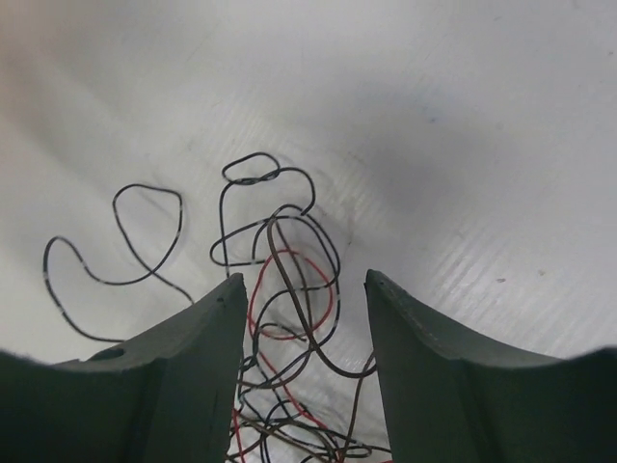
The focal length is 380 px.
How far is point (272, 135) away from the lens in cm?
18.8

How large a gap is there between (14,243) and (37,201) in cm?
3.0

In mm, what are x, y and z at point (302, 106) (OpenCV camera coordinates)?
(-3, -62, 184)

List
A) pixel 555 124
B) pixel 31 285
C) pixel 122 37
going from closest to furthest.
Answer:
pixel 555 124 < pixel 122 37 < pixel 31 285

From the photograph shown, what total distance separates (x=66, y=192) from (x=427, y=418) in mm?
218

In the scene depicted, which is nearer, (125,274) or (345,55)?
(345,55)

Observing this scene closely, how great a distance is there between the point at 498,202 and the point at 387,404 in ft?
0.36

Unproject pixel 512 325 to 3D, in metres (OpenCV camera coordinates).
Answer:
(0.098, 0.044, 0.178)

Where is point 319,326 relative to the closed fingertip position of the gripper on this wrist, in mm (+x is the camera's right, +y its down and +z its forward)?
(7, 30, 44)

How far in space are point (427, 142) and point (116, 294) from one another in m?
0.18

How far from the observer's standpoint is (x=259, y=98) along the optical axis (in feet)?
0.61

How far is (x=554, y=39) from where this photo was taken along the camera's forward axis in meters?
0.16

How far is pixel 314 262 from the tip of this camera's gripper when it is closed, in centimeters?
4.1

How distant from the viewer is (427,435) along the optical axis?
0.251 ft

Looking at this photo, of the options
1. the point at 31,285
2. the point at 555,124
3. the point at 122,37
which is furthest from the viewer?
the point at 31,285

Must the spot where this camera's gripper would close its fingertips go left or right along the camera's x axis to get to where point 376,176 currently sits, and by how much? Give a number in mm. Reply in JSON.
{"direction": "right", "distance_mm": 34}

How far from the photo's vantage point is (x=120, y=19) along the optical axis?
0.20m

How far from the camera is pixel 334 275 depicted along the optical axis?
0.621 feet

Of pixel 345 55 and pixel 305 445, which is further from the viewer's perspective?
pixel 305 445

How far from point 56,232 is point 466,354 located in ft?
0.74

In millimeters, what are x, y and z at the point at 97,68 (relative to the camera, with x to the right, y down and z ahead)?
(-113, -89, 200)

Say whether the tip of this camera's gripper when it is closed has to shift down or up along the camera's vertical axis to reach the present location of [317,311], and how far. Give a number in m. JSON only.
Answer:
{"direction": "down", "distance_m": 0.022}

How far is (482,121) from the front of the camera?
17.2 centimetres

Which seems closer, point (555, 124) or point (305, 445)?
point (555, 124)

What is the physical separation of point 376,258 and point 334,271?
0.02 metres

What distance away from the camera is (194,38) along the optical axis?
7.47 inches

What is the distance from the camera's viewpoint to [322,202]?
0.19 meters
